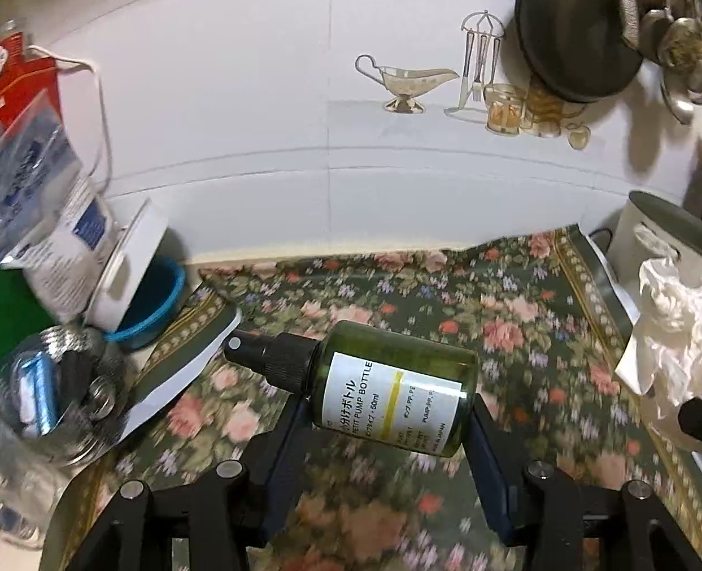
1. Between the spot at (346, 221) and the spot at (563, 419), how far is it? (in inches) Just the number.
15.3
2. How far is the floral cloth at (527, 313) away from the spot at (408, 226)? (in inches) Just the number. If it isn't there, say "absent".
8.6
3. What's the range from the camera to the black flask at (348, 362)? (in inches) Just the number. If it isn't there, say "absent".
absent
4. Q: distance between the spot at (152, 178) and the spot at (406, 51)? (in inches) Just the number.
15.1
